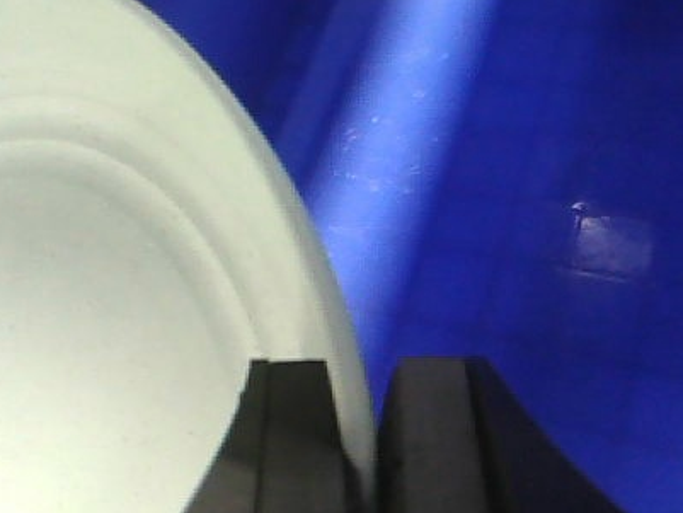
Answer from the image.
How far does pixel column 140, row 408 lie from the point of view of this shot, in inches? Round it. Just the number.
6
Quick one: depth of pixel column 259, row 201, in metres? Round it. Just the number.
0.13
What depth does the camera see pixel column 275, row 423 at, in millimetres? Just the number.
100
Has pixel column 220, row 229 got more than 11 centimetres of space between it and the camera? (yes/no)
yes
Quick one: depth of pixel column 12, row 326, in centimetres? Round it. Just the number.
18
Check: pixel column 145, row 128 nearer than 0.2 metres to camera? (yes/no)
yes
